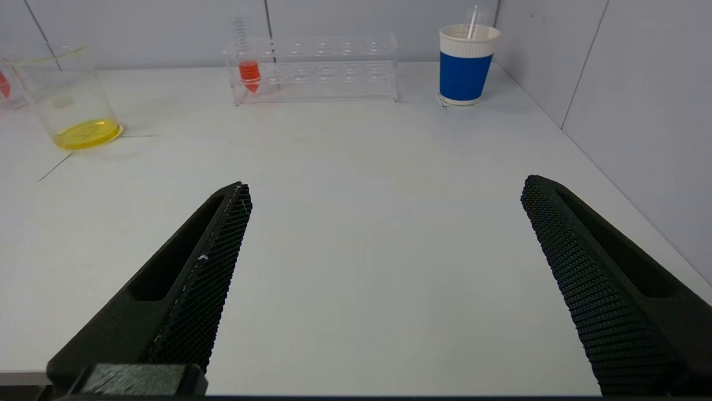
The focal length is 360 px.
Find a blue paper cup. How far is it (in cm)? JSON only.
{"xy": [465, 53], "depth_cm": 45.2}
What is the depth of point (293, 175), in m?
0.381
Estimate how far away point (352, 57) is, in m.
0.666
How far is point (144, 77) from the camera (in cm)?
63.3
